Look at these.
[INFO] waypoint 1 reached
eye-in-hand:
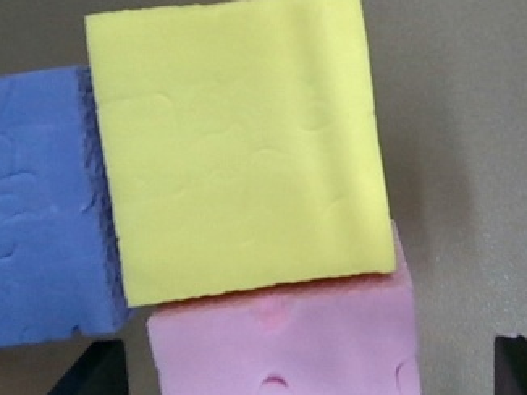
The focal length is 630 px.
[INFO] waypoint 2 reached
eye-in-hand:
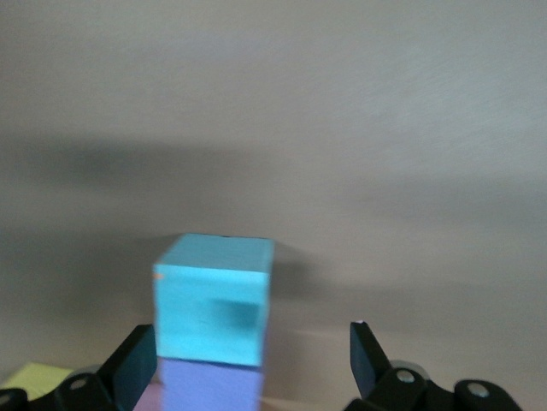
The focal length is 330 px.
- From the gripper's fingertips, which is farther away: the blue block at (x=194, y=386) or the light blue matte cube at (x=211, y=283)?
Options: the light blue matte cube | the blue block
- the blue block
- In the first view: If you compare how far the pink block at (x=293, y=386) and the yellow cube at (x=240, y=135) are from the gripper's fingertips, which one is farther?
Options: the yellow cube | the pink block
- the yellow cube
